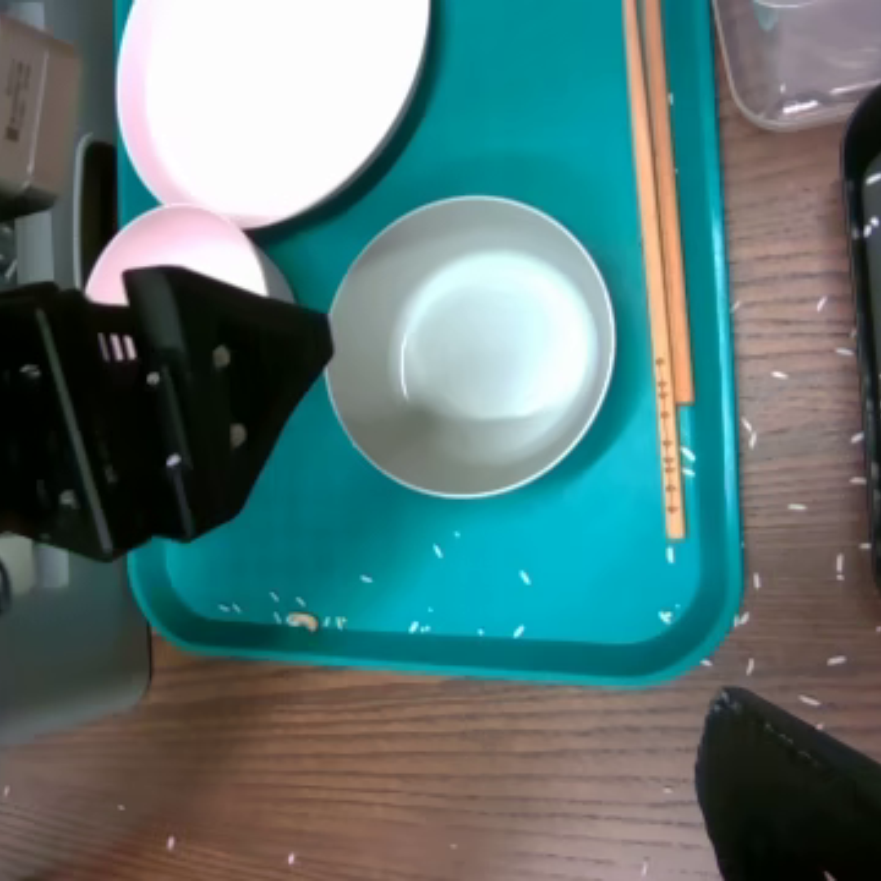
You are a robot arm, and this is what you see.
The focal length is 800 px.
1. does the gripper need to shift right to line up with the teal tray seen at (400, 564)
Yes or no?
Yes.
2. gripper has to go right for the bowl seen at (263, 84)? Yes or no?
No.
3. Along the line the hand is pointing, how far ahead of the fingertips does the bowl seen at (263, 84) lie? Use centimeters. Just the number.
38.2
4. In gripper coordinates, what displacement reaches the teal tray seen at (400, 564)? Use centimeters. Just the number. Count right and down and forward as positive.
[2.7, 14.0, 24.6]
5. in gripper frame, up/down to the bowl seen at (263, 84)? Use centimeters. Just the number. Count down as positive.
-6.7
